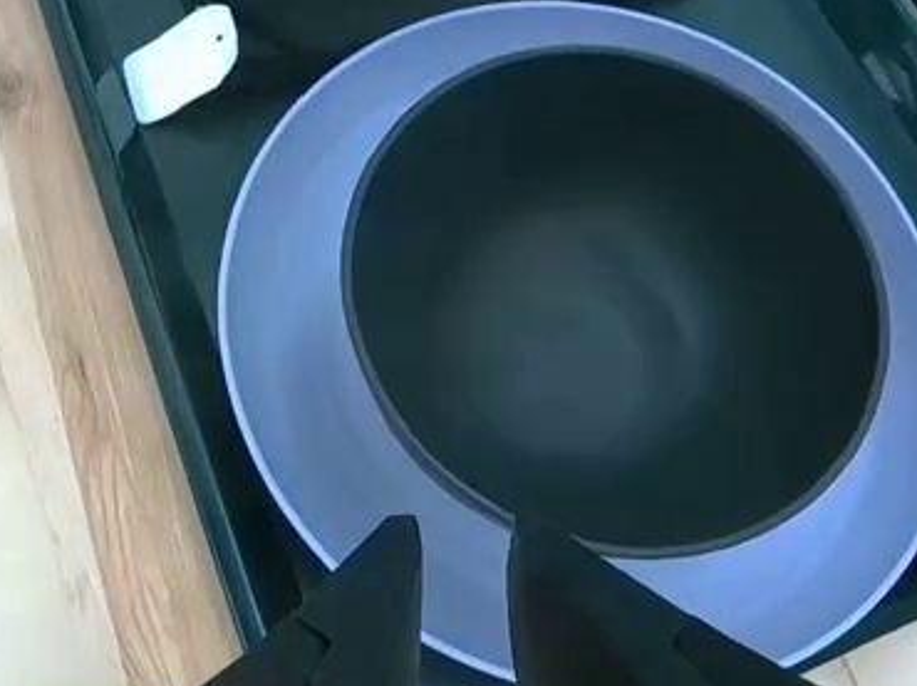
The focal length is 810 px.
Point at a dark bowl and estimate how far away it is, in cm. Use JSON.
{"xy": [615, 286], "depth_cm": 27.5}
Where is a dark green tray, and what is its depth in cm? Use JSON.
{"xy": [814, 13], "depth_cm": 37.0}
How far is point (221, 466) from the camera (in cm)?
25.5
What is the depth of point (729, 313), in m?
0.259
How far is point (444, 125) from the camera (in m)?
0.232
